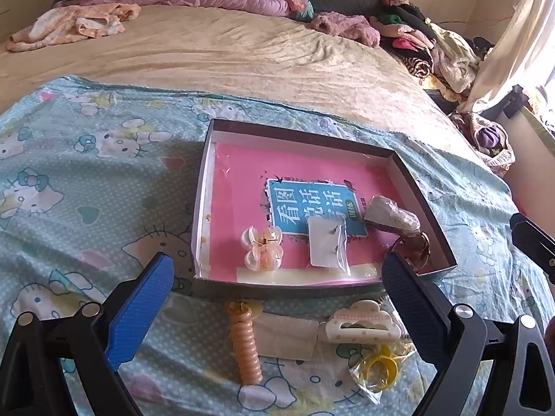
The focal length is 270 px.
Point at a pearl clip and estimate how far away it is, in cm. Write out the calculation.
Pixel: (262, 248)
Edge pixels: (261, 231), (264, 271)
Span in pixels = √((264 - 261)² + (271 - 231)²) = 40 px
Real span ≈ 3.7 cm
Distance from the camera = focal length × real span / span in pixels = 270 × 3.7 / 40 = 25.0 cm
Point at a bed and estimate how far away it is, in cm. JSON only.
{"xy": [212, 52], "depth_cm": 62.9}
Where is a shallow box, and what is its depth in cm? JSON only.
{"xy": [322, 145], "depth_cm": 39.0}
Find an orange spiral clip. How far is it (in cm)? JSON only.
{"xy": [245, 344], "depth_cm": 17.7}
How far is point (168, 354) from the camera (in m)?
0.165
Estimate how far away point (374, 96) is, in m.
0.713
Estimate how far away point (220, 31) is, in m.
0.811
